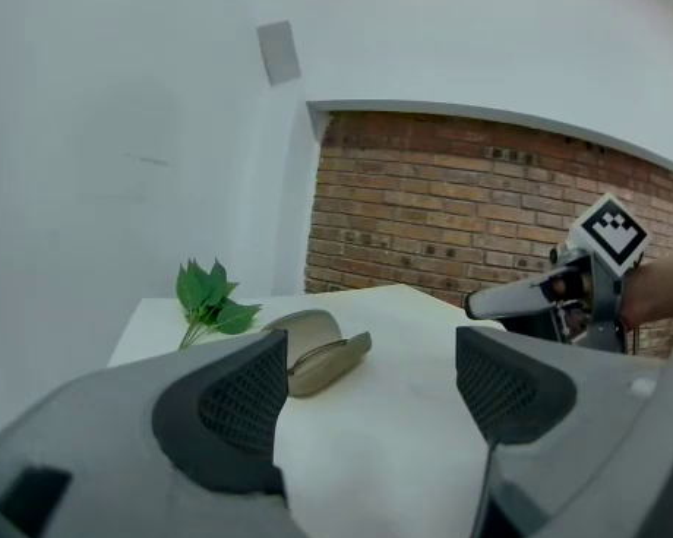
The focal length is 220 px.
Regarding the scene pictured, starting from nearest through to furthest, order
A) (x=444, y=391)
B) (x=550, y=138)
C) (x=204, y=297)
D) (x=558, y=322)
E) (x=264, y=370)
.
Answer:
(x=264, y=370), (x=558, y=322), (x=444, y=391), (x=204, y=297), (x=550, y=138)

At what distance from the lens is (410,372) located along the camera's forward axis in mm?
352

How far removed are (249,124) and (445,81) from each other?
709mm

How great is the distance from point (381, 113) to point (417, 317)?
0.790 meters

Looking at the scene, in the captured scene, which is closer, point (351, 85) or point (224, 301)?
point (224, 301)

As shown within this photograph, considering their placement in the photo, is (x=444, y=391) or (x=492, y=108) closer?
(x=444, y=391)

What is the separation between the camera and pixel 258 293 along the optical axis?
841 millimetres

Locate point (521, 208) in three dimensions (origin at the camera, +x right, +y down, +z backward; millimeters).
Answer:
(685, -204, -624)

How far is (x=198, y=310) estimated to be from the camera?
39.2 cm

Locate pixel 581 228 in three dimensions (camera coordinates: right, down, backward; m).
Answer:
(0.210, -0.025, -0.119)

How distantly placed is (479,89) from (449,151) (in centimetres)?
25.1

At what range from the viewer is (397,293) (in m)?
0.736

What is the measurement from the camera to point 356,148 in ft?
2.658

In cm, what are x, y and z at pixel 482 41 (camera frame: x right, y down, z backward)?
(48.9, -79.4, -41.3)

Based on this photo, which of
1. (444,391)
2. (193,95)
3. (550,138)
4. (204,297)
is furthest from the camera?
(550,138)

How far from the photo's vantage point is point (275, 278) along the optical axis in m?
0.832

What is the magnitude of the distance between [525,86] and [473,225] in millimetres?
550

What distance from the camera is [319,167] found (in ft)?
2.888

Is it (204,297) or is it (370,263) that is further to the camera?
(370,263)

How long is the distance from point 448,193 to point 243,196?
760 millimetres

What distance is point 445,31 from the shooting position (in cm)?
44.8

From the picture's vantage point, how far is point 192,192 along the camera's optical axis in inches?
22.62

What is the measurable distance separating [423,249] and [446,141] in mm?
438
